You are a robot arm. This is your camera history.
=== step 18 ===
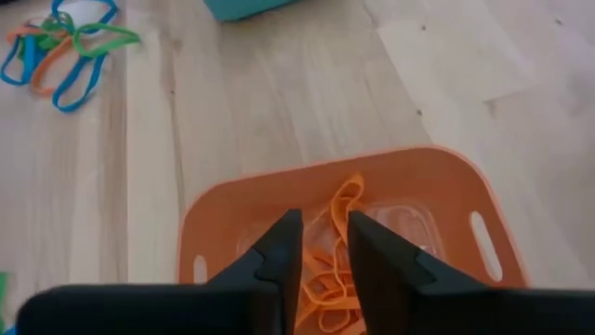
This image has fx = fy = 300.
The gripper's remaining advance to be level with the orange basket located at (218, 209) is 5.8cm.
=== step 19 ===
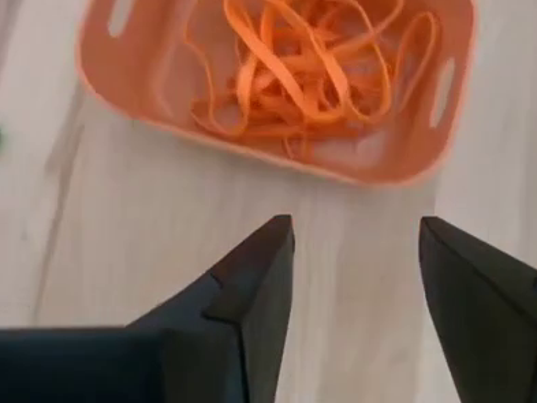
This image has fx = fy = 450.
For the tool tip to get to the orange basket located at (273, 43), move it 3.1cm left, 3.4cm up and 12.4cm forward.
